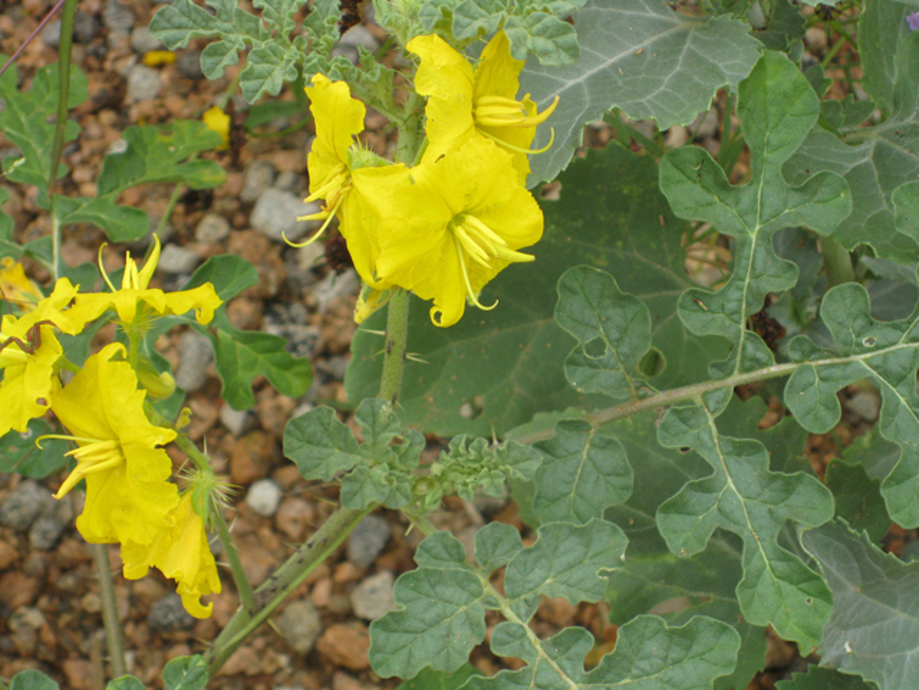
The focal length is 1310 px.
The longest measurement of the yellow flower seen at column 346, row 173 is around 2.9 centimetres.
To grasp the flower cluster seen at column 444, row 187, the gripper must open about 4.3 centimetres.
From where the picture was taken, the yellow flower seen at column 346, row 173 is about 18.5 centimetres away.
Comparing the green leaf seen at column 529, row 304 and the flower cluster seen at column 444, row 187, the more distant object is the green leaf.
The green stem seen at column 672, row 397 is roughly 0.2 centimetres across.
